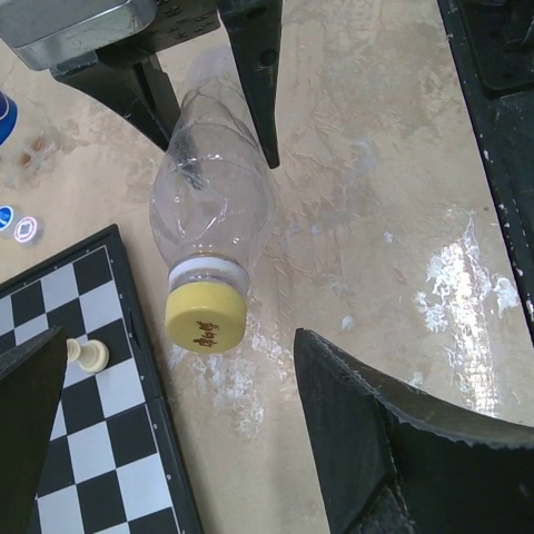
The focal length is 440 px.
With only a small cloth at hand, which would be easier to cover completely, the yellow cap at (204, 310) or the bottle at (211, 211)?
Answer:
The yellow cap
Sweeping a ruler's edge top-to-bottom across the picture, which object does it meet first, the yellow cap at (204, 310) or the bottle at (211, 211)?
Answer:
The bottle
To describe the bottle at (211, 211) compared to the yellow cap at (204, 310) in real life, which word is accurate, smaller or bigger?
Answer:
Bigger
